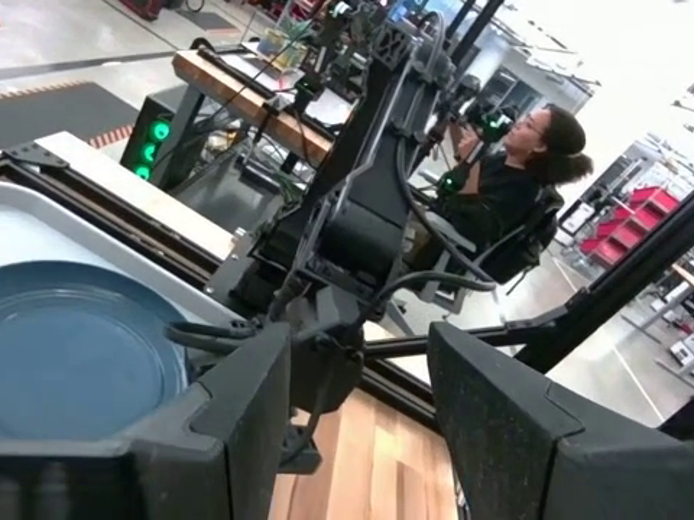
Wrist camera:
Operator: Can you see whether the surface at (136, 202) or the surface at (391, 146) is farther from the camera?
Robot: surface at (136, 202)
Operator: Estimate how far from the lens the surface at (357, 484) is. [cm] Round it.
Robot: 54
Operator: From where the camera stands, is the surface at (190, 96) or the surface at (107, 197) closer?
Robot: surface at (107, 197)
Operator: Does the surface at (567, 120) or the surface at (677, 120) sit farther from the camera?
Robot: surface at (677, 120)
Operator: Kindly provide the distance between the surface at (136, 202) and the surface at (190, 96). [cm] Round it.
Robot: 102
